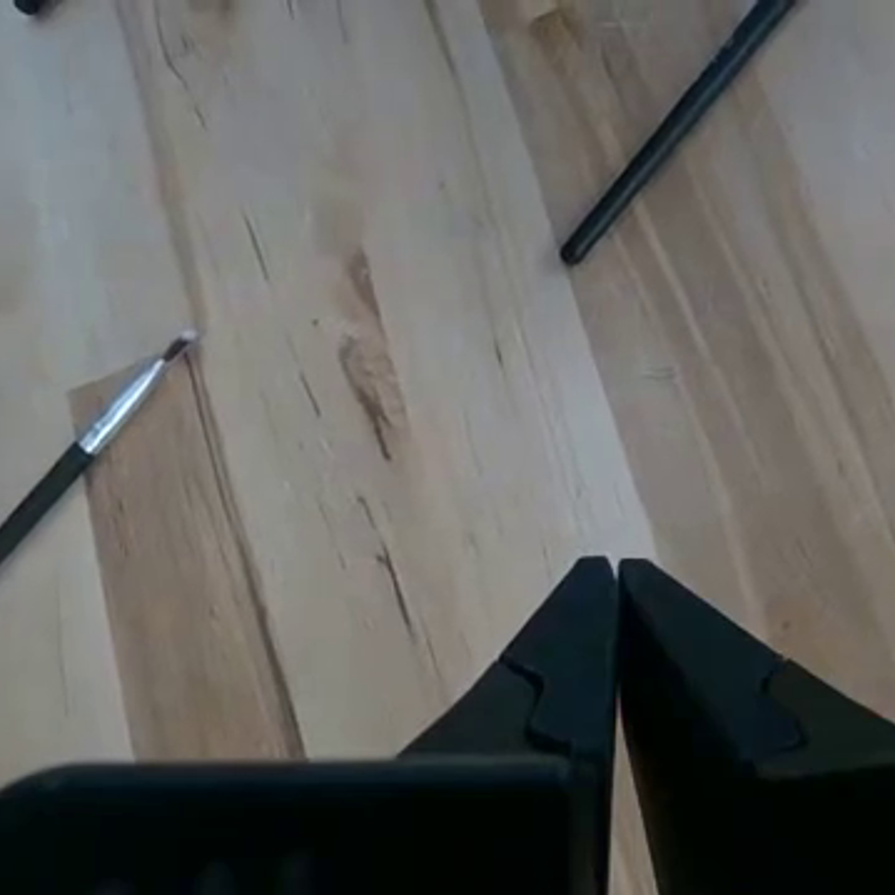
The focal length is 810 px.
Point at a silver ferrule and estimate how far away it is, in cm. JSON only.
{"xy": [143, 385], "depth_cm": 20.1}
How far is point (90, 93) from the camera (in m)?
0.218
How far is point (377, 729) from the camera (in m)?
0.173
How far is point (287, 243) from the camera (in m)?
0.196
